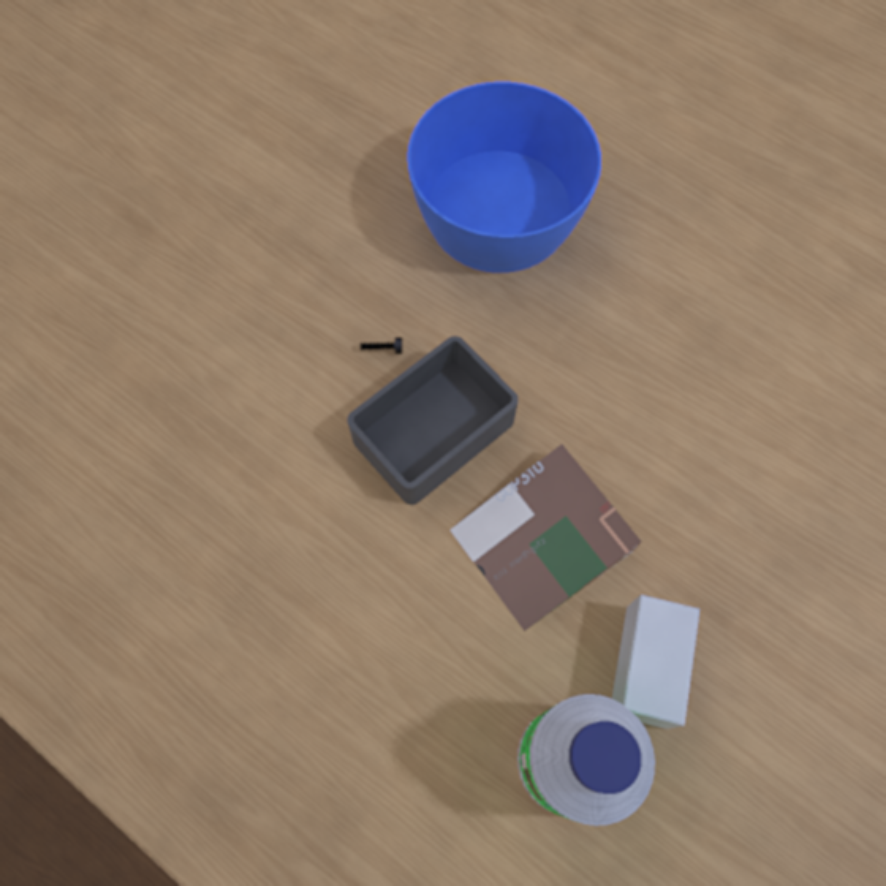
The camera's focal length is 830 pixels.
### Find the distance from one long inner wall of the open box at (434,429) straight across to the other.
~56 mm

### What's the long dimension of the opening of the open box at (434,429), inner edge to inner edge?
~85 mm

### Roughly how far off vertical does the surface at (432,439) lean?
~90°

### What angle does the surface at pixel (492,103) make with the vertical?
~9°

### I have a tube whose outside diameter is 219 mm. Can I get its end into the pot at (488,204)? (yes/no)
no

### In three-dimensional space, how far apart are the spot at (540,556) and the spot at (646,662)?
~89 mm

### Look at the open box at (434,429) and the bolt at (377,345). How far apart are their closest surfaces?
~23 mm

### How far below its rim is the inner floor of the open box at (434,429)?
~31 mm

